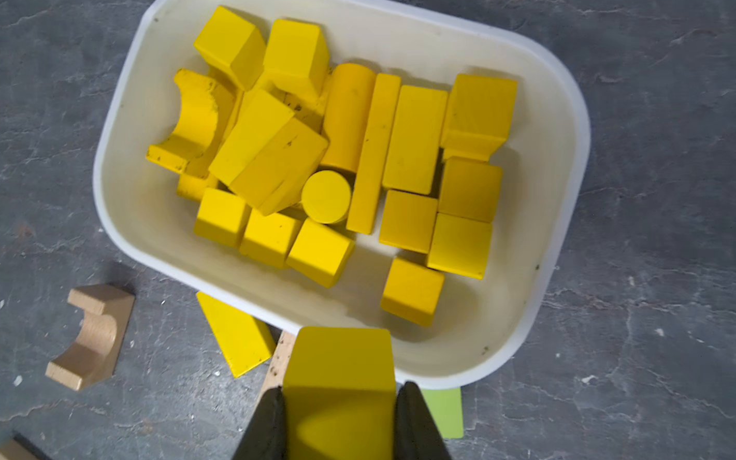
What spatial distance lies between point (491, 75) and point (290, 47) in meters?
0.116

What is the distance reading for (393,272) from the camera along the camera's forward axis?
20.5cm

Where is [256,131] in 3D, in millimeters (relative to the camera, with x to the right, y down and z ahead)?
(-72, -59, 213)

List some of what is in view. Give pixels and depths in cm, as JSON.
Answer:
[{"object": "small bright-yellow wooden block", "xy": [337, 363], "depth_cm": 9.0}, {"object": "white plastic tub", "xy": [560, 105], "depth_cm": 17.3}]

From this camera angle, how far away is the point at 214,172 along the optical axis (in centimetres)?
21.7

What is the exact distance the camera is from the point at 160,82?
0.214 meters

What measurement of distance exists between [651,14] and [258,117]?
0.254m

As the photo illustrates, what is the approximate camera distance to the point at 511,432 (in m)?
0.228

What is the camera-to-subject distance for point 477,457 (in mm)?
228

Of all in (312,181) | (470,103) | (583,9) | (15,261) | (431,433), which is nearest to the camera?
(431,433)

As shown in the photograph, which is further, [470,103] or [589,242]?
[589,242]

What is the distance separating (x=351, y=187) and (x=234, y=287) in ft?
0.303

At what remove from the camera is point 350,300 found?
228 mm

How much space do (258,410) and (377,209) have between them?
0.145 m

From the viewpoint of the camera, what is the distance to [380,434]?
0.085 m

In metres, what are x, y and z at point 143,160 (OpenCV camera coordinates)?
(-0.150, -0.043, 0.216)

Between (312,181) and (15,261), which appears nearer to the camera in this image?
(312,181)

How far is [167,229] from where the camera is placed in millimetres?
210
